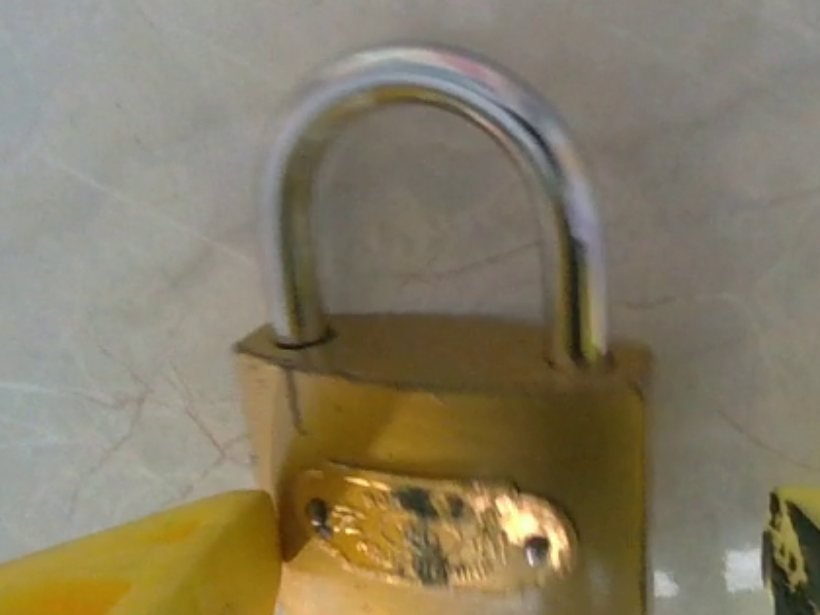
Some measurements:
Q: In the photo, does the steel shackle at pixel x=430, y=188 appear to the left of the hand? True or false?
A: true
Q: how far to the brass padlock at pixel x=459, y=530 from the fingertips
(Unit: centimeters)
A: 1.5 centimeters
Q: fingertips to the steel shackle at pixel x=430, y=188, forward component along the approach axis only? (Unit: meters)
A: 0.013 meters
